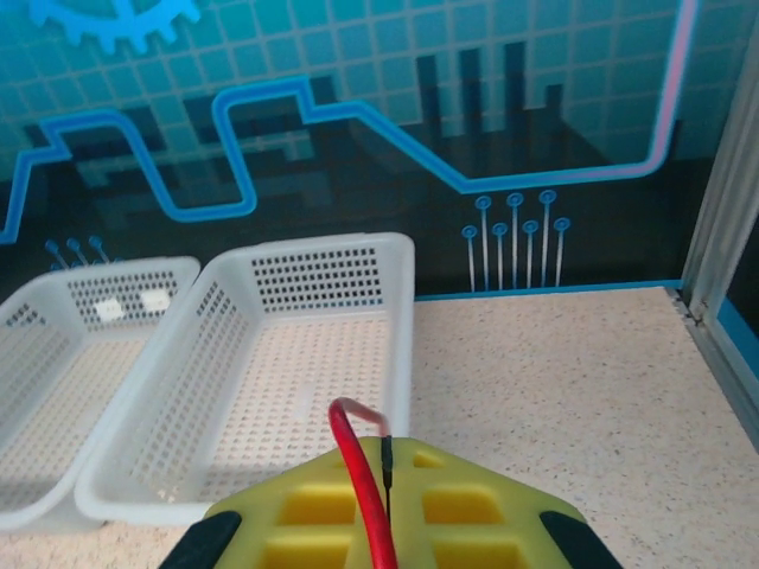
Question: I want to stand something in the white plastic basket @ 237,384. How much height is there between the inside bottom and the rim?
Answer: approximately 0.099 m

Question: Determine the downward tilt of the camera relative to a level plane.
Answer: approximately 37 degrees

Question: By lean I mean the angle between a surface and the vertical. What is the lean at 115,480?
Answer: approximately 17 degrees

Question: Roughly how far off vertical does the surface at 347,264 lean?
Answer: approximately 13 degrees

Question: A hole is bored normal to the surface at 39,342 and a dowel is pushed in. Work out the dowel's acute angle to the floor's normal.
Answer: approximately 76 degrees

